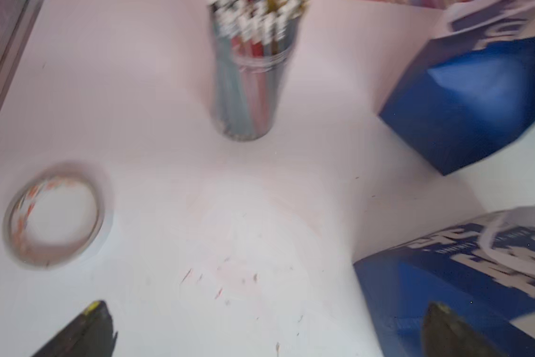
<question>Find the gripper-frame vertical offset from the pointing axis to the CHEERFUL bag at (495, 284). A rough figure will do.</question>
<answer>down: 7 cm</answer>
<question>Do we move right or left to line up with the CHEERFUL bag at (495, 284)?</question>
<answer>right</answer>
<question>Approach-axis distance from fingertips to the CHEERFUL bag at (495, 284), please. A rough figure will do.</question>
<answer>7 cm</answer>
